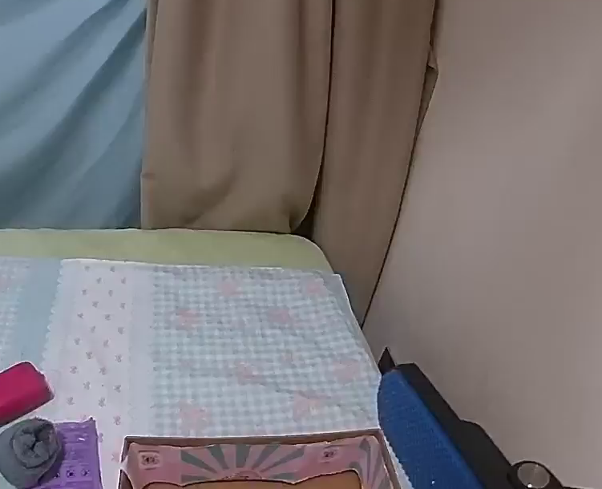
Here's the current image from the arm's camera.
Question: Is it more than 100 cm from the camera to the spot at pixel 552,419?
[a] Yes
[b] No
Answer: b

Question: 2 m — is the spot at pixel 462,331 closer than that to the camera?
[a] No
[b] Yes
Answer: b

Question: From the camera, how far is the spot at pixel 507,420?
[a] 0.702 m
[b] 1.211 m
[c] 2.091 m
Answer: a

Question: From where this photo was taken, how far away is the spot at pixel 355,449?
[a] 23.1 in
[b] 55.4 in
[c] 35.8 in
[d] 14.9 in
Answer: a

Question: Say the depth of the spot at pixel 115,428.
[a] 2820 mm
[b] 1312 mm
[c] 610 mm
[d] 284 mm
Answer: c

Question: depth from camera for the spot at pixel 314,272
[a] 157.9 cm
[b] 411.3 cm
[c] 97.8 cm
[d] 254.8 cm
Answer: c

